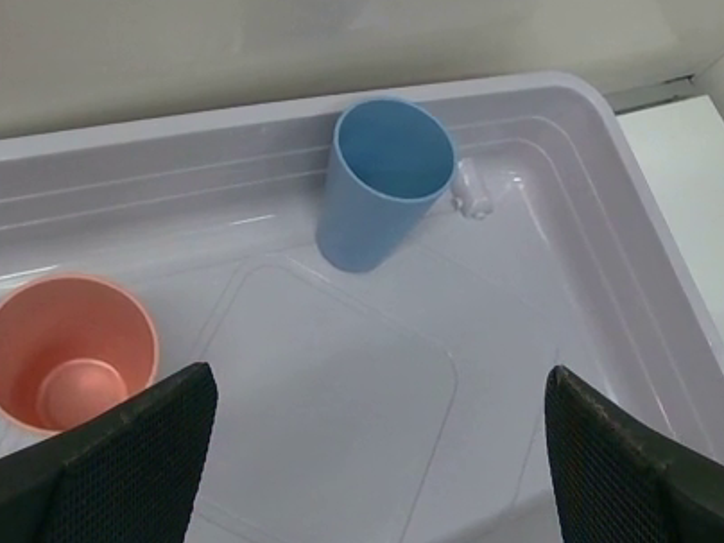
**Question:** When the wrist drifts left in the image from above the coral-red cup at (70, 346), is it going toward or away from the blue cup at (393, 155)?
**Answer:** Away from

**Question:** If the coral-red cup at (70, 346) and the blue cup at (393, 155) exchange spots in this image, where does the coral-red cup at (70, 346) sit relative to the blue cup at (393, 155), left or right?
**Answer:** Right

